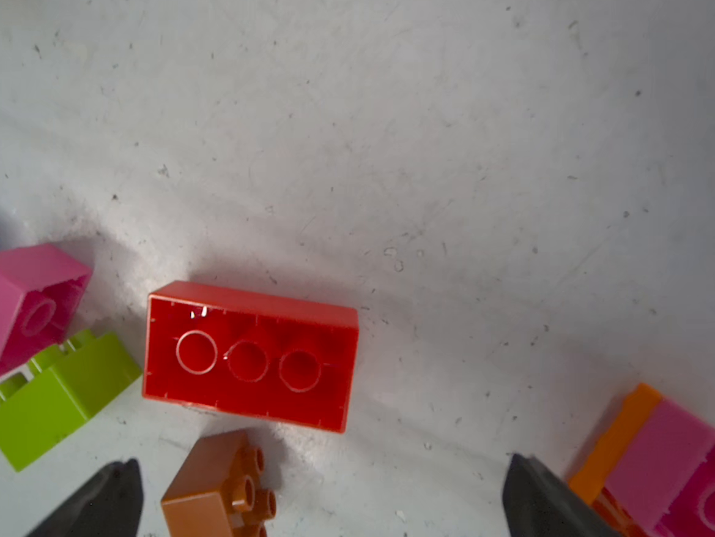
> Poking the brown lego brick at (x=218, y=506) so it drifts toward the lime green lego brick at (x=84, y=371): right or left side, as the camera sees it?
right
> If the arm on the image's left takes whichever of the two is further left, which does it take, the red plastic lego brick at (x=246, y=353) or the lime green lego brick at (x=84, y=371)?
the lime green lego brick
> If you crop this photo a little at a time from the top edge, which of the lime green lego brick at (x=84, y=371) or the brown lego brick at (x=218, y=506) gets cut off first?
the lime green lego brick
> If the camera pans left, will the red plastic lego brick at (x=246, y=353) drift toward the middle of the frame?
yes
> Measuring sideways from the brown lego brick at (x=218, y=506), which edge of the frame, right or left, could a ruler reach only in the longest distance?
right
